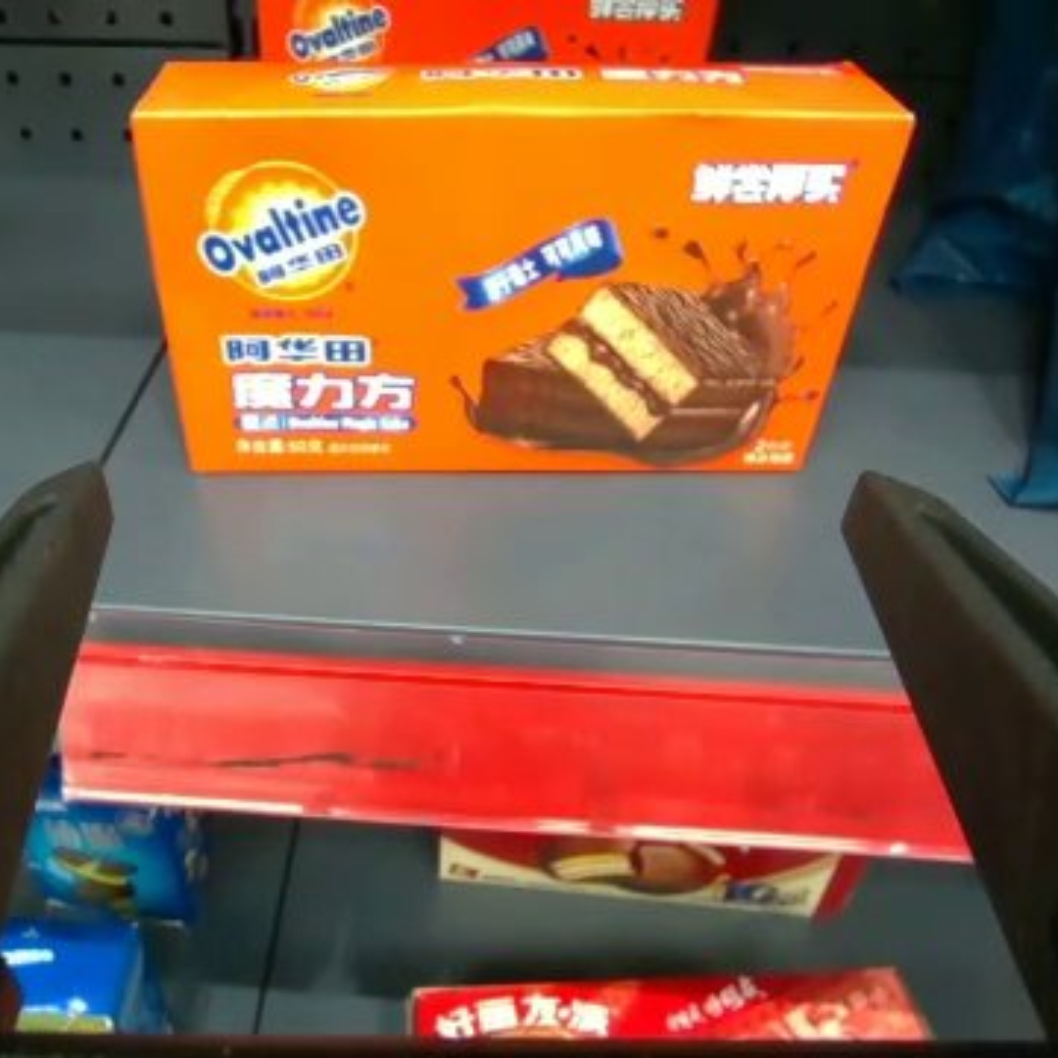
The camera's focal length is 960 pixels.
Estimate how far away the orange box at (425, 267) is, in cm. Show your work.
Physical size ≈ 18.6 cm
Edge pixels: (154, 267), (865, 267)
Size in the image = 865 - 154 = 711 px
Depth = focal length · physical size / size in the image = 960 · 18.6 / 711 = 25.1 cm
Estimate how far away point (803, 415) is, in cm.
28.6
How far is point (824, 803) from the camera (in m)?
0.239
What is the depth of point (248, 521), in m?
0.267
